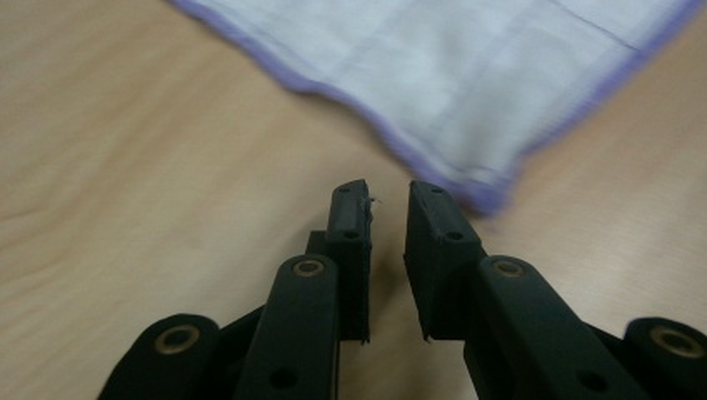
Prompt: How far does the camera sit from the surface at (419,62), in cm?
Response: 14.5 centimetres

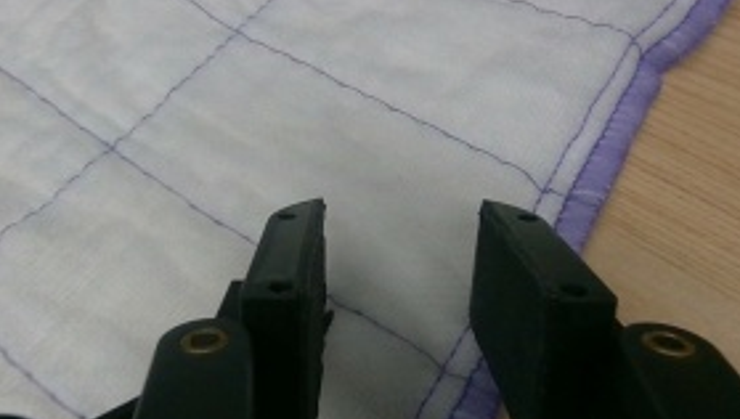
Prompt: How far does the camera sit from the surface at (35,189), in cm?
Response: 12.4 centimetres

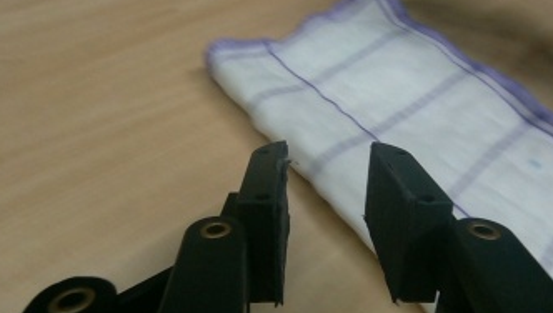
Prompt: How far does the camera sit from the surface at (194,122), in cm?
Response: 18.2 centimetres

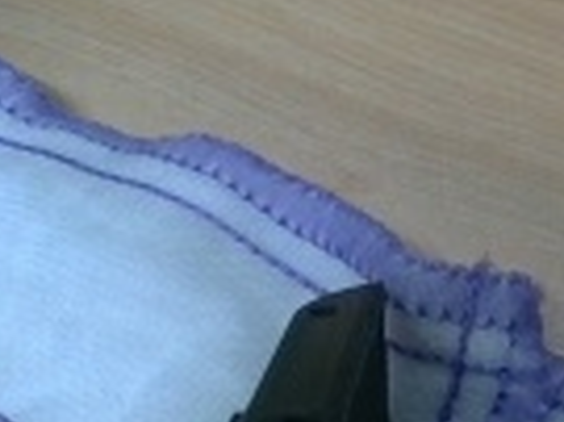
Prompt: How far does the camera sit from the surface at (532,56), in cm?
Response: 13.8 centimetres

